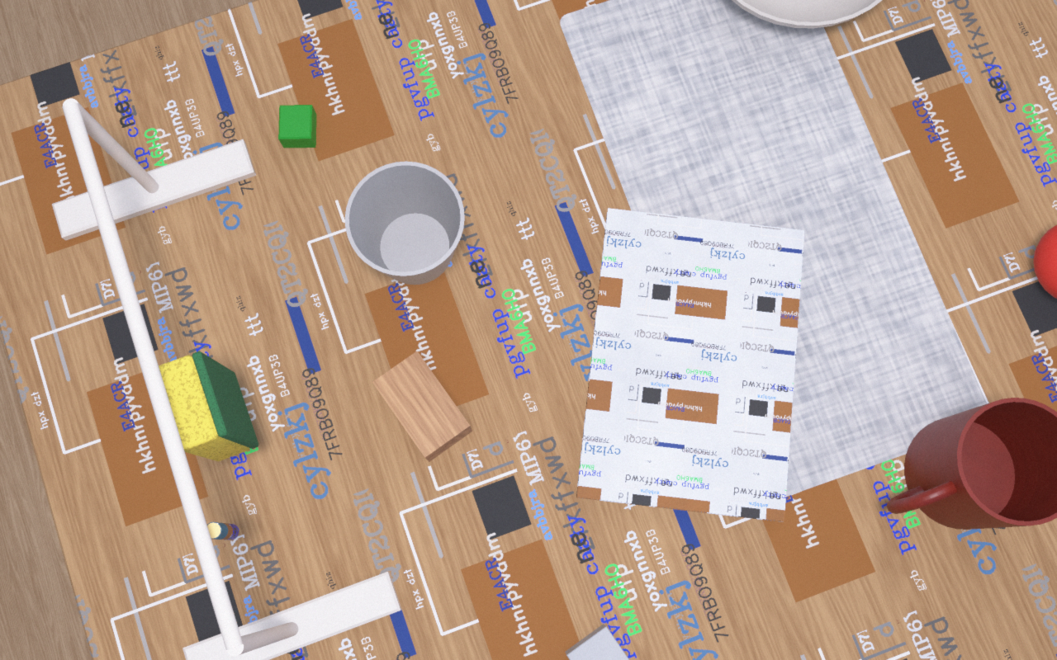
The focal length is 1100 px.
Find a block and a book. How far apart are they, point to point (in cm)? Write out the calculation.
Block: pixel (423, 406), depth ≈ 82.3 cm
Book: pixel (693, 365), depth ≈ 85.6 cm
Offset in the image plane ≈ 20.9 cm
Depth offset = 85.6 - 82.3 = 3.3 cm
Total distance = √(offset in the image plane² + depth offset²) = √(20.9² + 3.3²) = 21.2 cm
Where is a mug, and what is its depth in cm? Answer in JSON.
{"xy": [992, 467], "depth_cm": 84.9}
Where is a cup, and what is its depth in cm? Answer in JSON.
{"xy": [405, 221], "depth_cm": 88.7}
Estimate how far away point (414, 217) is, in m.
0.888
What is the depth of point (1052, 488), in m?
0.780
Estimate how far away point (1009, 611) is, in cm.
83.2
